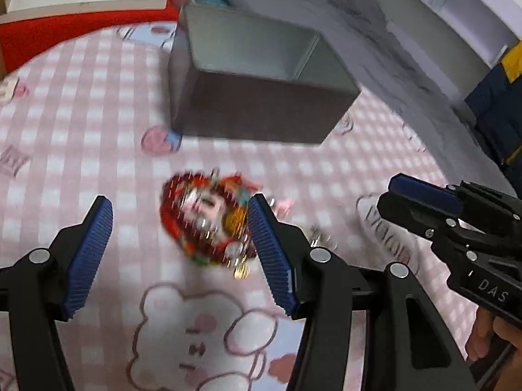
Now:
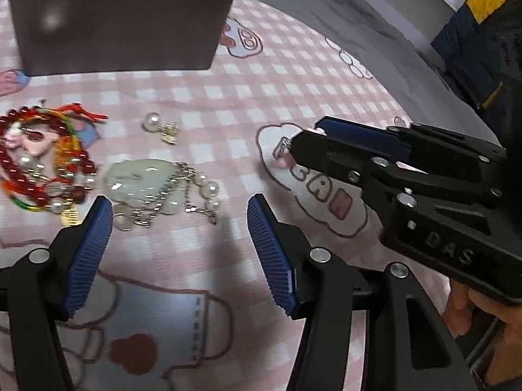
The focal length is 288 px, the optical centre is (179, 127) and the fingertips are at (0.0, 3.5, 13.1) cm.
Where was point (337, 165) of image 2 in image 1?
[418, 223]
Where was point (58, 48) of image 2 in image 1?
[209, 115]
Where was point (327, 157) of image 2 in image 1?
[410, 216]
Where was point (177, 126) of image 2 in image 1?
[307, 197]
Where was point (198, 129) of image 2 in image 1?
[320, 199]
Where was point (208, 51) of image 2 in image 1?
[325, 133]
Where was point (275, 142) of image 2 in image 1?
[367, 210]
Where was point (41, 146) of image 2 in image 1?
[214, 212]
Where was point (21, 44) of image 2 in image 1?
[179, 108]
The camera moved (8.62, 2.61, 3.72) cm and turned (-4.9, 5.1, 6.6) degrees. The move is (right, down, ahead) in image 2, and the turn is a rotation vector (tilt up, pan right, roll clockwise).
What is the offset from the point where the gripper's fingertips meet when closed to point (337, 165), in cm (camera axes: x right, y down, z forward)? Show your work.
Same point in image 1: (418, 223)
Lens distortion: too large to triangulate
Estimated depth ≈ 11.5 cm
Right of the camera ≈ 7.1 cm
Down from the camera ≈ 1.7 cm
From the fingertips = (right, down, depth) − fingertips = (7.1, 1.7, 11.5) − (0.0, 3.5, 13.1) = (7.1, -1.8, -1.6) cm
Would the fingertips close on that exact spot? no
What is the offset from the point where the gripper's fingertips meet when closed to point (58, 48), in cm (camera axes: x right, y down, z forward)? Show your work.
Same point in image 1: (209, 115)
Lens distortion: too large to triangulate
Estimated depth ≈ 16.9 cm
Right of the camera ≈ -7.9 cm
Down from the camera ≈ -5.1 cm
From the fingertips = (right, down, depth) − fingertips = (-7.9, -5.1, 16.9) − (0.0, 3.5, 13.1) = (-7.9, -8.6, 3.8) cm
Would the fingertips close on that exact spot? no
